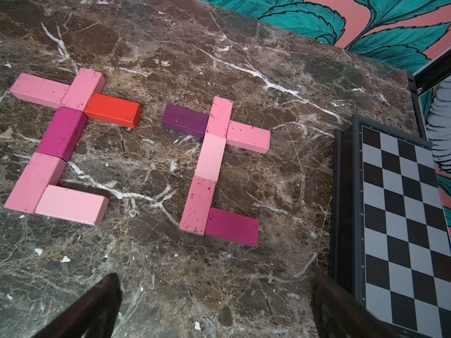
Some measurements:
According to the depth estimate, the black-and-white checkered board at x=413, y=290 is 203mm from the camera.
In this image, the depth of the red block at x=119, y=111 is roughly 243mm.
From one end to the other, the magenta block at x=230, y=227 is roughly 60mm.
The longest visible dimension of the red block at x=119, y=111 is 66mm.
